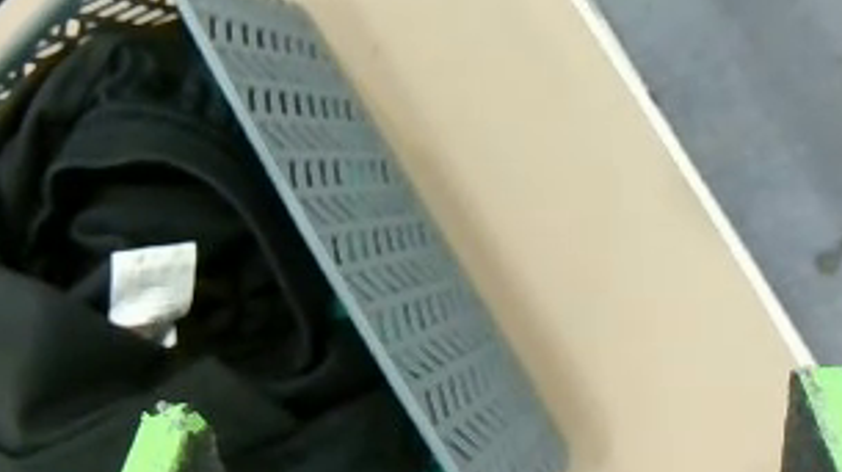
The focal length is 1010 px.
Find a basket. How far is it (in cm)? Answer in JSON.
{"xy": [363, 219], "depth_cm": 40.0}
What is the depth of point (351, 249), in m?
0.377
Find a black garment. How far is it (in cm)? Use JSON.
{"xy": [117, 153], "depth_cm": 35.8}
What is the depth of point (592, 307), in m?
0.456
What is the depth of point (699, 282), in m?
0.440
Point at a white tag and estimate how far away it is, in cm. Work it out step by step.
Position in the image: (147, 277)
Endpoints: (150, 337), (155, 246)
Apparent size = sqrt((155 - 150)^2 + (337 - 246)^2) = 91 px
Actual size ≈ 3.5 cm
Depth = focal length * actual size / apparent size = 1010 * 3.5 / 91 = 38.8 cm
